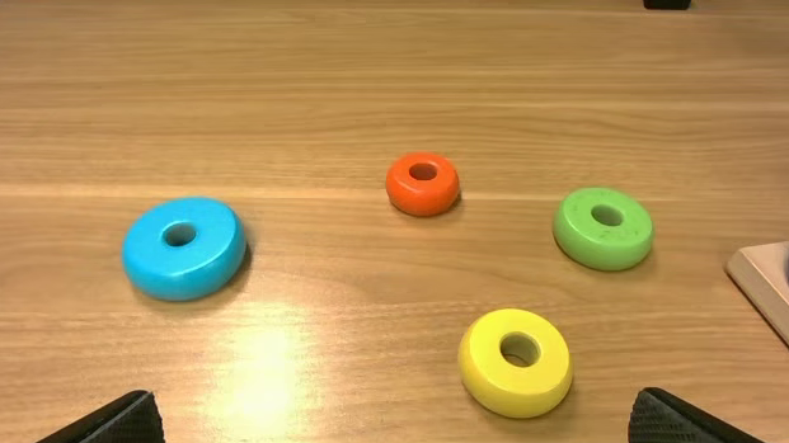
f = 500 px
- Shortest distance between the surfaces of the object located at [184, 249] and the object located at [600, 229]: 0.16 meters
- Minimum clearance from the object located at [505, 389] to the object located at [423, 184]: 0.08 meters
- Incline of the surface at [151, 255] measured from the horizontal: 4 degrees
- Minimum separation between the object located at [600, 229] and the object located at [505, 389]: 0.06 meters
